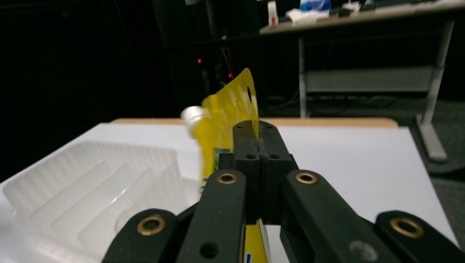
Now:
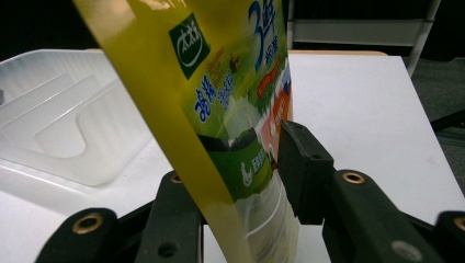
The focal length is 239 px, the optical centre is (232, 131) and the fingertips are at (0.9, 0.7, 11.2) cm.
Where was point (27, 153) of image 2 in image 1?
[72, 252]
